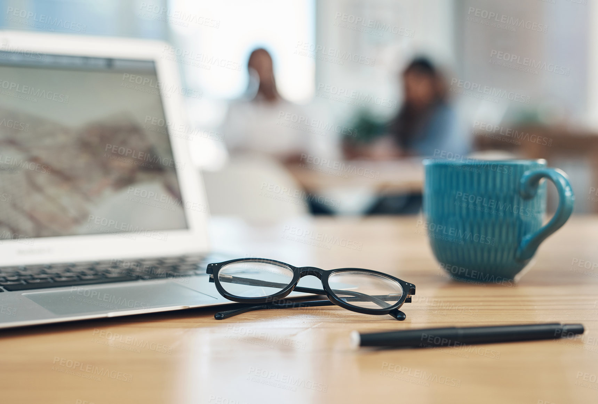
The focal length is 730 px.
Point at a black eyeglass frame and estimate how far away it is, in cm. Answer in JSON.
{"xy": [304, 272], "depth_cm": 46.0}
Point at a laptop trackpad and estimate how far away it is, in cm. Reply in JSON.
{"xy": [118, 298], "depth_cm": 45.1}
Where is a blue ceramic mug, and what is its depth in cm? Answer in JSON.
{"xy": [489, 214], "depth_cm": 51.9}
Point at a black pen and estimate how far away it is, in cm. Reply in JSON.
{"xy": [465, 335], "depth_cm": 38.7}
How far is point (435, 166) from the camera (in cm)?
54.2
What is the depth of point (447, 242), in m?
0.542
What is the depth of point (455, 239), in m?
0.535
